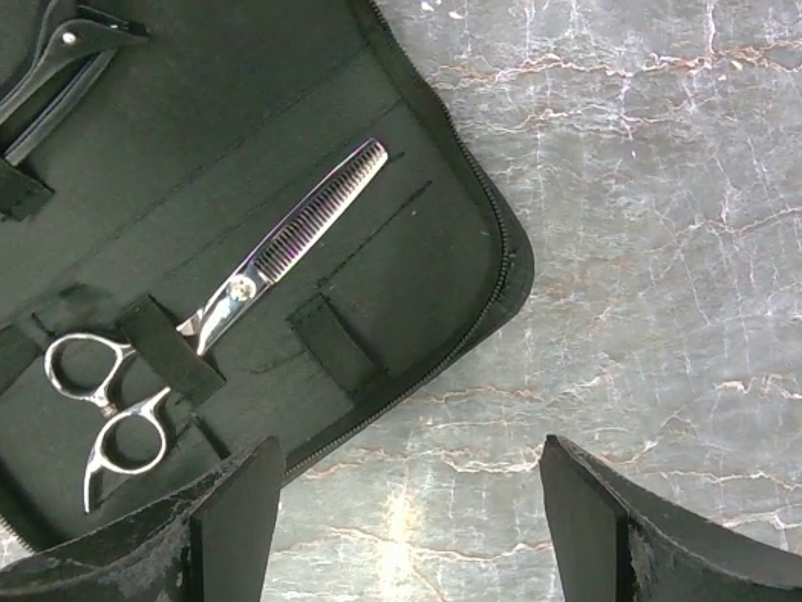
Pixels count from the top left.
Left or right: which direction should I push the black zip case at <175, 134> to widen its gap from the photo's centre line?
left
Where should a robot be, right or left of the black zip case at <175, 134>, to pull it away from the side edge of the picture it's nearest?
right
